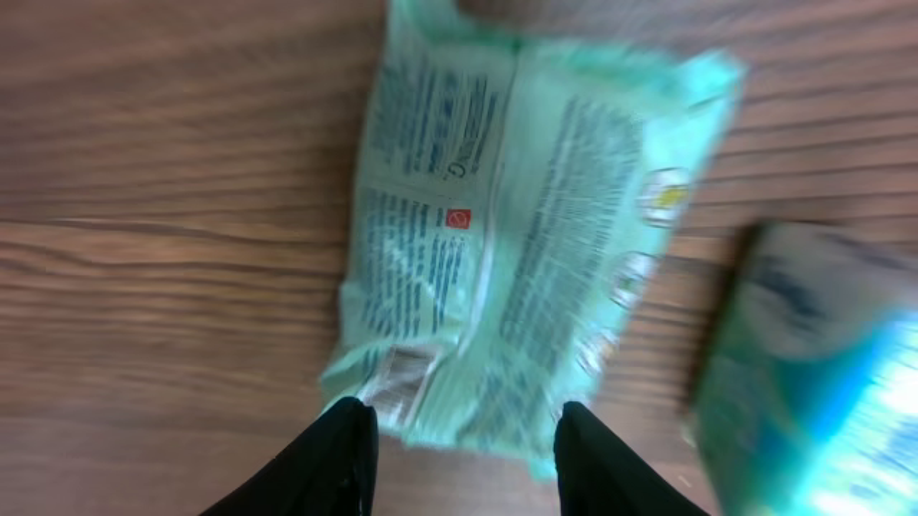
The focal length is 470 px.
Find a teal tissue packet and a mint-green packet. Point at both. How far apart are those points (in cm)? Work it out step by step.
Teal tissue packet: at (805, 427), depth ≈ 9.5 cm
Mint-green packet: at (540, 136), depth ≈ 11.4 cm
Offset across the image ≈ 8.3 cm
Depth offset = 11.4 - 9.5 = 1.9 cm
Total distance = √(offset across the image² + depth offset²) = √(8.3² + 1.9²) = 8.5 cm
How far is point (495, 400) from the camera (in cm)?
14.2
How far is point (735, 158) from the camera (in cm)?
11.9
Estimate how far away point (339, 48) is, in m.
0.12
